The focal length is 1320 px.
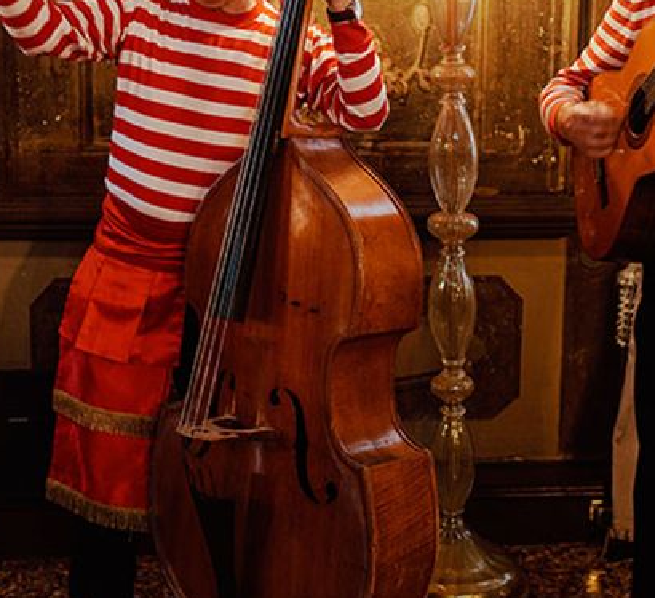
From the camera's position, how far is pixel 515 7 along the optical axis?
3098mm

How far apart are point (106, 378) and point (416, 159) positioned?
3.36 feet

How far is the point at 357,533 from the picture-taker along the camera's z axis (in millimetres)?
2070

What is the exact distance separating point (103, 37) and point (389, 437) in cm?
95

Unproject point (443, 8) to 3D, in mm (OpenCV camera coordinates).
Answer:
(245, -615, 2764)

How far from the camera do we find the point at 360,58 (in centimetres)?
231

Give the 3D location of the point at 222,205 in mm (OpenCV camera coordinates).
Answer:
(-175, -158, 2239)

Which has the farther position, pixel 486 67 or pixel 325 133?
pixel 486 67

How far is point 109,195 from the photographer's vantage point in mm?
2540

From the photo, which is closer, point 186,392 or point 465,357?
point 186,392

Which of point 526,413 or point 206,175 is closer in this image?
point 206,175

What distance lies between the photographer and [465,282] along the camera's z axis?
9.52 feet

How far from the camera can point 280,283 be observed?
7.05 feet

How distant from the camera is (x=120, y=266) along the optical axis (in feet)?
8.15

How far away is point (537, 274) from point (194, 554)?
1.28m

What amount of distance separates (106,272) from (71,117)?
73 centimetres

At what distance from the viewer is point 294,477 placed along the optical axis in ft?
7.00

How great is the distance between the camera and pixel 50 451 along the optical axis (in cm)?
323

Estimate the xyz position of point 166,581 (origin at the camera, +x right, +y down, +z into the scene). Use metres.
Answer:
(-0.28, 0.50, 2.40)

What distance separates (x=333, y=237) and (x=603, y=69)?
697 millimetres

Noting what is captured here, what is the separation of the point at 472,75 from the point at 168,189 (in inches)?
30.4
